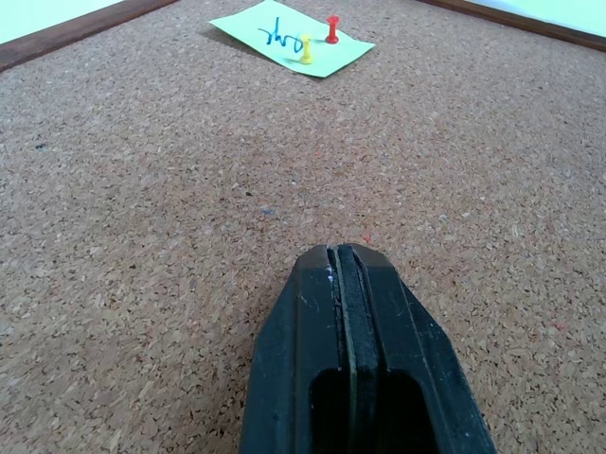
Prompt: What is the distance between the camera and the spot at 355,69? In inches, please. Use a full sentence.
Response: In this image, the depth of the spot at 355,69 is roughly 7 in.

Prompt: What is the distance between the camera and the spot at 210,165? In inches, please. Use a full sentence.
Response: In this image, the depth of the spot at 210,165 is roughly 5 in.

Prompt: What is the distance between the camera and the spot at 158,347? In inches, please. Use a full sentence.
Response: In this image, the depth of the spot at 158,347 is roughly 4 in.

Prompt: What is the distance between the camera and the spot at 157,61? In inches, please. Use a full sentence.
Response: In this image, the depth of the spot at 157,61 is roughly 7 in.

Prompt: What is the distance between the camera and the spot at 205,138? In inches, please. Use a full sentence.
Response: In this image, the depth of the spot at 205,138 is roughly 6 in.

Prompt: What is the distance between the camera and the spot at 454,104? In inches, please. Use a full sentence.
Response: In this image, the depth of the spot at 454,104 is roughly 7 in.

